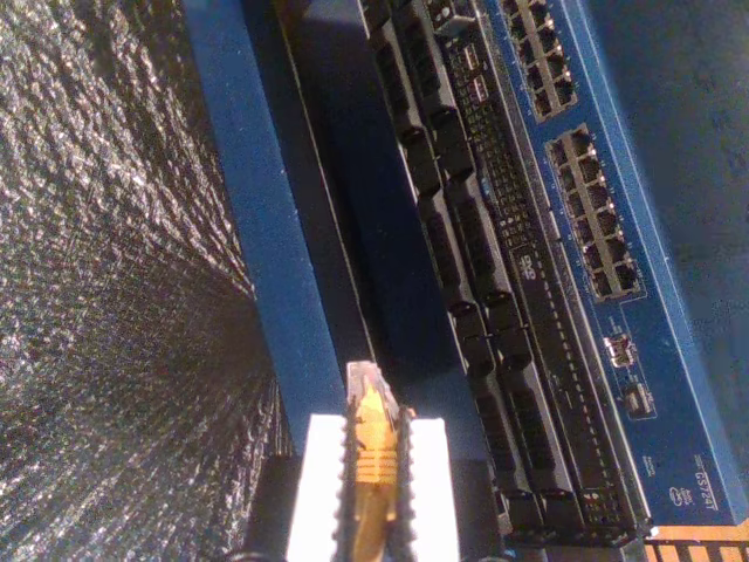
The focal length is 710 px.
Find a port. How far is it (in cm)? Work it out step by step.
Position in the image: (620, 348)
Edges: (617, 336), (622, 366)
Size in pixels = √((622 − 617)² + (366 − 336)²) = 30 px
Physical size ≈ 1.5 cm
Distance from the camera = focal length × physical size ÷ size in pixels = 710 × 1.5 ÷ 30 = 35.5 cm
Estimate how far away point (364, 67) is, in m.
0.485
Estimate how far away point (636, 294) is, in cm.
35.1
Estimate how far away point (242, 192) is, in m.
0.526
